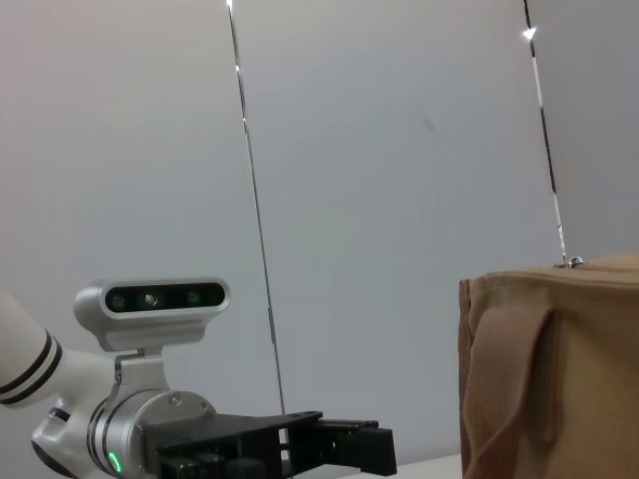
Can you estimate how far point (47, 197) is from point (505, 136) (cm)?
59
I need to know: is point (437, 334) over 200 cm from the camera?
no
distance from camera to point (153, 194) (cm)?
79
